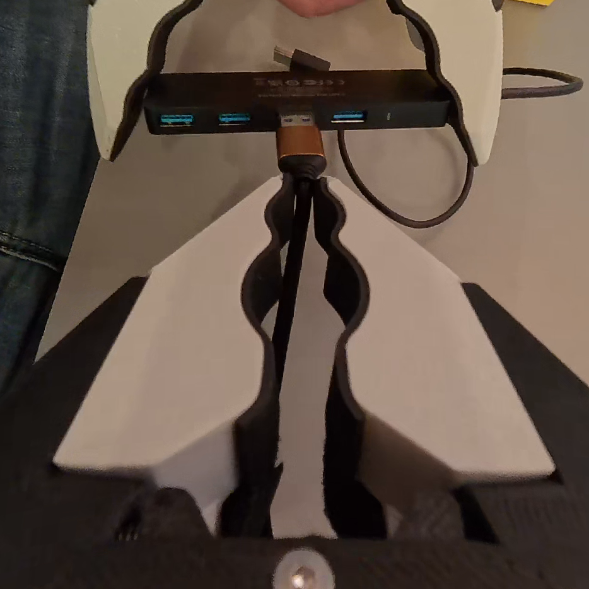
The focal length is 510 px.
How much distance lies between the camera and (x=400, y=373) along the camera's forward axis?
7.8cm

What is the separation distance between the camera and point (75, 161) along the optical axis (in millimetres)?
316

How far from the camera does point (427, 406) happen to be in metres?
0.074

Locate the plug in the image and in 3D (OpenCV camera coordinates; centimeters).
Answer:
(299, 136), at (0.2, -5.1, 15.6)

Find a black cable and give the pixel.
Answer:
[289,284]

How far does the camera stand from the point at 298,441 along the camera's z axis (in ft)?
0.789

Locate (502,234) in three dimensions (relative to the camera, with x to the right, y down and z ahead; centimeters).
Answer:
(12.3, -3.7, 29.3)

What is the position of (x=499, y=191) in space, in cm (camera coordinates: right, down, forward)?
(12.6, -6.5, 30.4)

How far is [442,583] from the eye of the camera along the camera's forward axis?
53mm

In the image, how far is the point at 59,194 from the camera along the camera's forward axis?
0.311 metres

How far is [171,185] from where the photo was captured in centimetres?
27.9

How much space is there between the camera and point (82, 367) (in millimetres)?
79
